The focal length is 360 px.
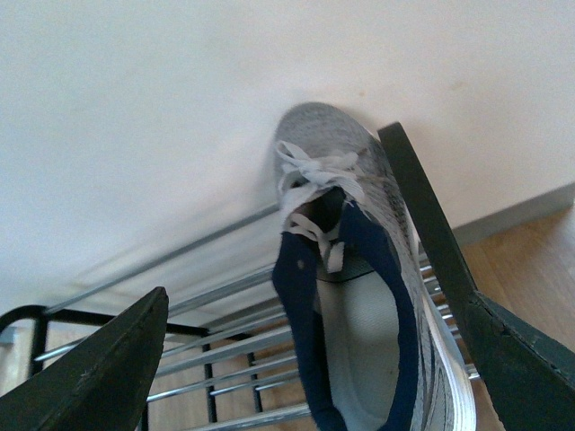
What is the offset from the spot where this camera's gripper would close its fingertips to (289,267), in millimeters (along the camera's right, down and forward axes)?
(-7, 2, 86)

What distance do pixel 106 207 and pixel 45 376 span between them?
33.1cm

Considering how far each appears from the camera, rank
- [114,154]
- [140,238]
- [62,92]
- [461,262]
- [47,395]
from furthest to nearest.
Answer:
[140,238], [114,154], [62,92], [461,262], [47,395]

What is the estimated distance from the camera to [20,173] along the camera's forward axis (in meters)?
0.299

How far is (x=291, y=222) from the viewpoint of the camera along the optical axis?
0.201 m

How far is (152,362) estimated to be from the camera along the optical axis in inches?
3.52

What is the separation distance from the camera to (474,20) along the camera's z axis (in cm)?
26.9

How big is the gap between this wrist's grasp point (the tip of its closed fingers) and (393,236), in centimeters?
9.5

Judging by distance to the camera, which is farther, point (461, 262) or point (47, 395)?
point (461, 262)

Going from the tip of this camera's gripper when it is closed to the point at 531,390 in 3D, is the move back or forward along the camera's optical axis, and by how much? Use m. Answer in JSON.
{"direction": "back", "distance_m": 0.025}

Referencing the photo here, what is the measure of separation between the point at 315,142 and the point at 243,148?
0.296 ft

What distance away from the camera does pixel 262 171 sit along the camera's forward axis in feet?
1.179

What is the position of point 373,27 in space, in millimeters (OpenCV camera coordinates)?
(61, -138, 255)

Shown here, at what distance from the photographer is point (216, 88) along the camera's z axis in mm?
269

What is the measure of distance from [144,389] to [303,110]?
0.830ft

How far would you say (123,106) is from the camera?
0.265m

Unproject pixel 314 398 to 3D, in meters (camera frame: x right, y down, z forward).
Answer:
(0.013, 0.086, 0.172)

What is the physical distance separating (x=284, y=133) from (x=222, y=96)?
5.8 centimetres

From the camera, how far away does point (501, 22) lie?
277mm

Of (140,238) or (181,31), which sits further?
(140,238)

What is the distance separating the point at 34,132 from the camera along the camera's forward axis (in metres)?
0.268

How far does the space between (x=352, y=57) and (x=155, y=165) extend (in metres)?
0.192

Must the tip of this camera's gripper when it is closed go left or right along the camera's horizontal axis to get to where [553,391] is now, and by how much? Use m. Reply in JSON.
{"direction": "right", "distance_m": 0.044}

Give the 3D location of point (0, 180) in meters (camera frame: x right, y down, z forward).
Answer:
(-0.244, -0.034, 0.301)

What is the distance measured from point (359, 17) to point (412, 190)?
0.128 m

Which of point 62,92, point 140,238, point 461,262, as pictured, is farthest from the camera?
point 140,238
